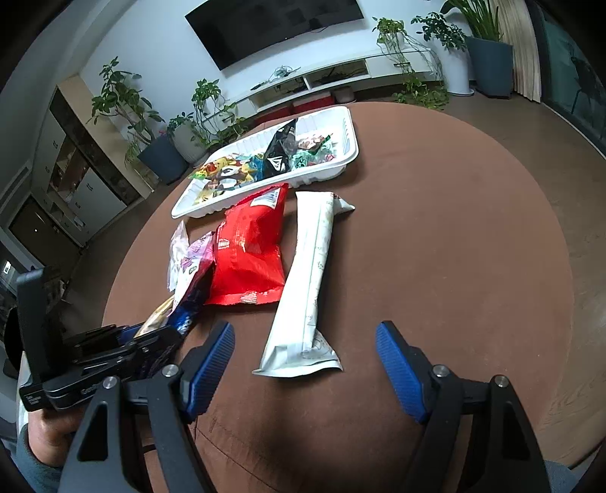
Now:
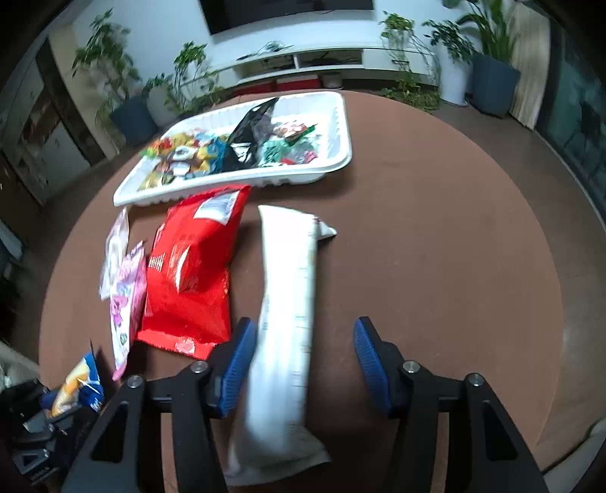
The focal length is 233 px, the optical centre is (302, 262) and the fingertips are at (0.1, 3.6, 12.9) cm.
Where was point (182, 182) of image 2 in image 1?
[232, 191]
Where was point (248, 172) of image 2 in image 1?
[284, 175]
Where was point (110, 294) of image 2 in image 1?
[180, 281]
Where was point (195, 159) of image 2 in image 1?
[240, 173]
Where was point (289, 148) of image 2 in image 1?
[313, 156]
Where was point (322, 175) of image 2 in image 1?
[340, 170]
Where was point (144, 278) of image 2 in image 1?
[212, 254]
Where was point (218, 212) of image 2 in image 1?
[268, 201]
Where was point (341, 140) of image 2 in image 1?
[350, 142]
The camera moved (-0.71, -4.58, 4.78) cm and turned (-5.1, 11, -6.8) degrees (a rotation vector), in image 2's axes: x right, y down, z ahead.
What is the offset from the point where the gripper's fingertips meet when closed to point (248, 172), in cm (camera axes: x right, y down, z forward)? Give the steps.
In image 1: (284, 175)
Lens distortion: small
Corrected for the turn = (284, 175) rotated by (5.1, -11, 6.8) degrees = (249, 143)
Disparity in y = 143 - 172 = -29 px
Pixels from centre = 143 - 262 = -119 px
Depth = (focal length * move down - pixels from centre * move ahead) / disparity = (233 * (-4.58) - (-119) * 4.78) / (-29) = (-1067.14 - (-568.82)) / (-29) = -498.32 / (-29) = 17.2 cm
Right of the camera ~ -4.4 cm
Down from the camera ~ -7.2 cm
From the fingertips = (right, down, depth) - fingertips = (-4.4, -7.2, 17.2) - (0.1, 3.6, 12.9) = (-4.5, -10.8, 4.3) cm
Between the fingers? no
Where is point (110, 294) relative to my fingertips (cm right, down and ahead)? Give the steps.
In image 1: (180, 281)
Lens distortion: too large to triangulate
Depth ~ 14.1 cm
Right of the camera ~ -15.7 cm
Down from the camera ~ 2.6 cm
From the fingertips = (right, down, depth) - fingertips = (-15.7, 2.6, 14.1) - (0.1, 3.6, 12.9) = (-15.8, -1.0, 1.2) cm
Between the fingers? no
